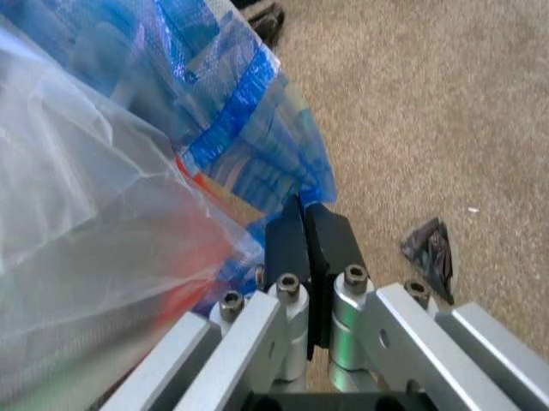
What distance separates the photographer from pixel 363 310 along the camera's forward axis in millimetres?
84

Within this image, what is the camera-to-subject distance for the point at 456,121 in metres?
0.296

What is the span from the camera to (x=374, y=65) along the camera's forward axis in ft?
1.113

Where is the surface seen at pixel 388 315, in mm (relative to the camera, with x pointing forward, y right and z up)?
(73, 31, -21)

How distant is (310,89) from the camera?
0.354 meters

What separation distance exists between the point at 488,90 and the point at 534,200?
98 mm

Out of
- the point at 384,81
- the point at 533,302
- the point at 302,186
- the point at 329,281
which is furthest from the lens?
the point at 384,81

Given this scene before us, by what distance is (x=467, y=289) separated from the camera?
252 millimetres

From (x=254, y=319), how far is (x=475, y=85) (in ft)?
1.130

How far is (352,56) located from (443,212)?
17.9 cm

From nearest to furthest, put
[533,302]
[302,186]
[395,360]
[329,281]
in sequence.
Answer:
[395,360] → [329,281] → [302,186] → [533,302]

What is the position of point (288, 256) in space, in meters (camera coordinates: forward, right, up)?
(0.101, 0.006, -0.013)

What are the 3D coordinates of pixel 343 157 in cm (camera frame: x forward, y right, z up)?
(32.0, 8.3, 4.3)

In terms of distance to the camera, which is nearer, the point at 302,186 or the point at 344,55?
the point at 302,186

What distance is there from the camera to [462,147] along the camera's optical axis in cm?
28.7

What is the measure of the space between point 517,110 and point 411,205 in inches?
5.15

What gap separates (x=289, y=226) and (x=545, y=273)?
10.55 inches

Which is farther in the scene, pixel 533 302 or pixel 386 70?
pixel 386 70

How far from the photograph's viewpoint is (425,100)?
12.23 inches

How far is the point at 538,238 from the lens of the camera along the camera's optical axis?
0.817 feet

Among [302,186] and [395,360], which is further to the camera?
[302,186]

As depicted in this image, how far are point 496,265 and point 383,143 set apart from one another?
0.137m

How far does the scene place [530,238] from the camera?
0.250m
